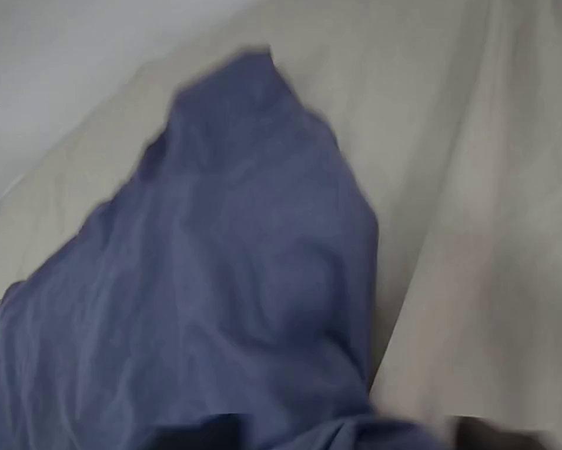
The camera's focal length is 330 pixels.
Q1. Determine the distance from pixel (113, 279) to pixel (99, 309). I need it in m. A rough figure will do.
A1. 0.03

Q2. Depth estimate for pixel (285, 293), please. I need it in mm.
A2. 182

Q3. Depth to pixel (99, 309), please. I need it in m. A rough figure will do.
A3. 0.27

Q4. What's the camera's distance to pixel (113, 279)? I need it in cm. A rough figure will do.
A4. 28

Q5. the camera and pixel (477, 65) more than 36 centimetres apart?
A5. no

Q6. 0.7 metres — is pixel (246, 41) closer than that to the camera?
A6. yes

